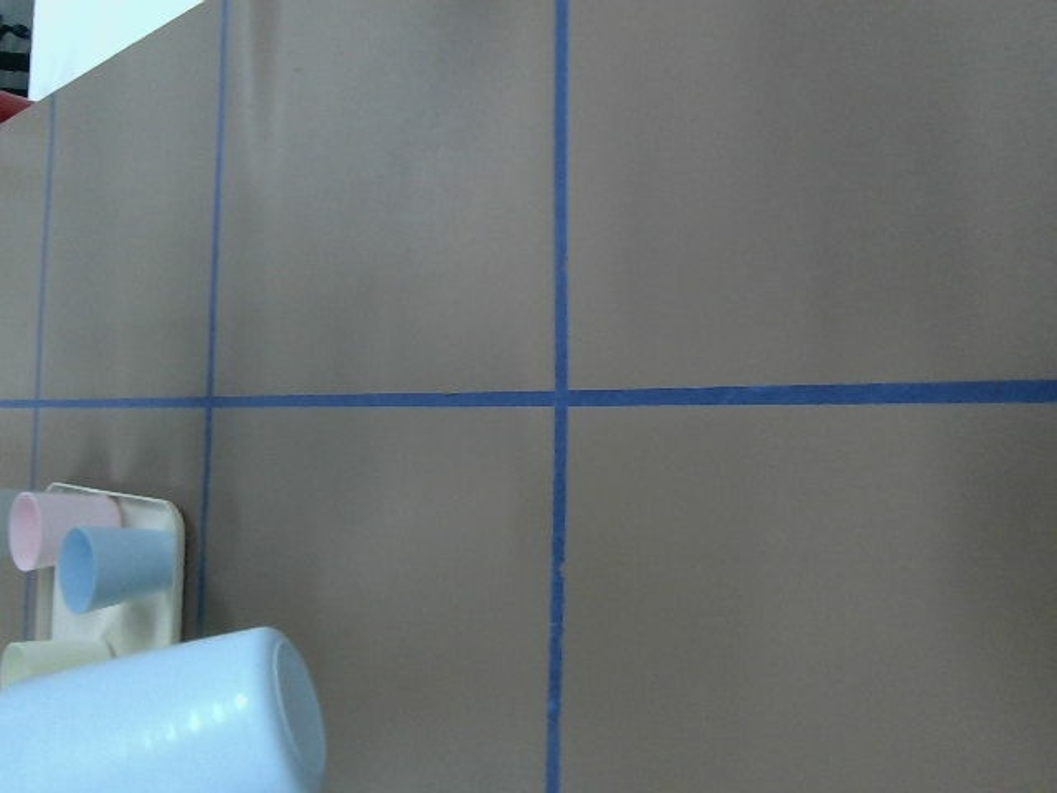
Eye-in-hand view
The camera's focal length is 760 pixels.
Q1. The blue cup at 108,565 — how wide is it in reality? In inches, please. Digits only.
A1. 2.6

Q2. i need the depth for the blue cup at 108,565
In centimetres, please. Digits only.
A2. 66.0

